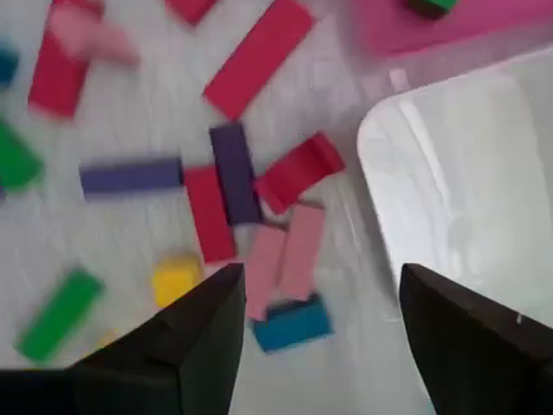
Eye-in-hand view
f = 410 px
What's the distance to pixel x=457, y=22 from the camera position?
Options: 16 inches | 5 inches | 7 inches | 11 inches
11 inches

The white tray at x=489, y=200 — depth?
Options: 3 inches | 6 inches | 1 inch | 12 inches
12 inches

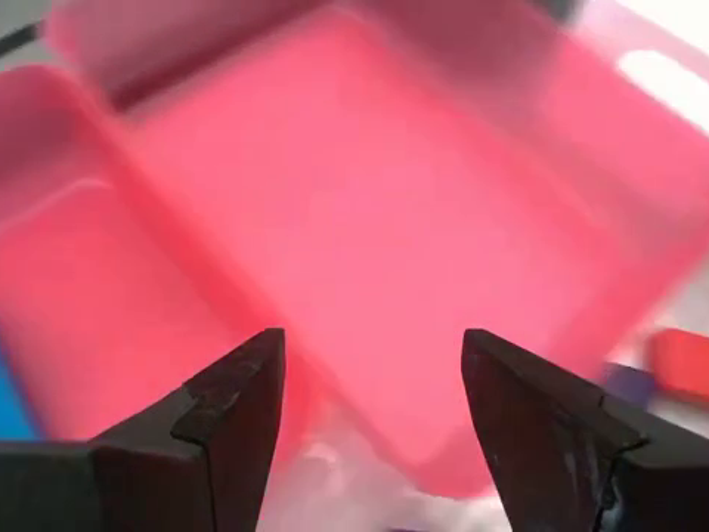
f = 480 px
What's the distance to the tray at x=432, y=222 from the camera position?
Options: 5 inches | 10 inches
10 inches

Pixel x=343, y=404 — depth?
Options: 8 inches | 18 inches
8 inches

